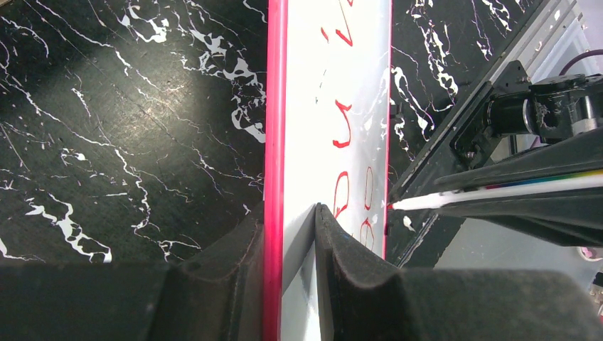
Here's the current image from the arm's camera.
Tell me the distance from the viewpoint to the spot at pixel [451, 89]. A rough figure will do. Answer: 17in
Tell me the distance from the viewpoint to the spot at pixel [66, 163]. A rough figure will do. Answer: 10in
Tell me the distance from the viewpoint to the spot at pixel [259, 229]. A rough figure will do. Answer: 4in
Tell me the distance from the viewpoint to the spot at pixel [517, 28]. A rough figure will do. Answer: 19in
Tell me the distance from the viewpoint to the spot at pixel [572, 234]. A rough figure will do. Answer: 6in
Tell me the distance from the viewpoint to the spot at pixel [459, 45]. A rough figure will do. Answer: 18in
